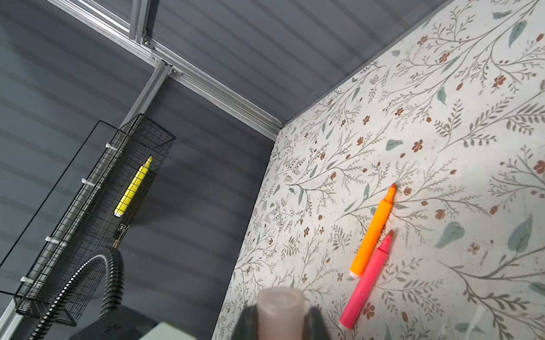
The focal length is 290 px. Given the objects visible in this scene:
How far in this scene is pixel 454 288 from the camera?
0.863 ft

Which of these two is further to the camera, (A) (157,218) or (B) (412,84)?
(A) (157,218)

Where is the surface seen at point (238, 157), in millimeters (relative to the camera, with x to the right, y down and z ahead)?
(-100, -36, 869)

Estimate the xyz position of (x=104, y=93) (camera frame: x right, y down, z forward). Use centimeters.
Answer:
(-41.6, -17.9, 73.4)

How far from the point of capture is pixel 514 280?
225mm

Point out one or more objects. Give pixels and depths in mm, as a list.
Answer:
- orange pen [374,231]: 364 mm
- translucent pinkish pen cap [281,337]: 79 mm
- red-pink pen [366,285]: 342 mm

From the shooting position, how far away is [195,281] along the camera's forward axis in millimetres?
737

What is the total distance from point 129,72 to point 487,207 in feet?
2.68

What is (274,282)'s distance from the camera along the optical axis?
1.773 feet

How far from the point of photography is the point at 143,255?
2.294ft

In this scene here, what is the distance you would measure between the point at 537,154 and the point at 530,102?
0.06 m

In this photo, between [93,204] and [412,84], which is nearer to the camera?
[412,84]

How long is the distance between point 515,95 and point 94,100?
811 millimetres

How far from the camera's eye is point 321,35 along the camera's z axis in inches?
24.22

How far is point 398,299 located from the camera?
1.008 ft

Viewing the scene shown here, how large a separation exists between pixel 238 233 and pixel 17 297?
45.4 centimetres

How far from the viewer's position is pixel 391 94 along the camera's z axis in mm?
470

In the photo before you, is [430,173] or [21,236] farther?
[21,236]
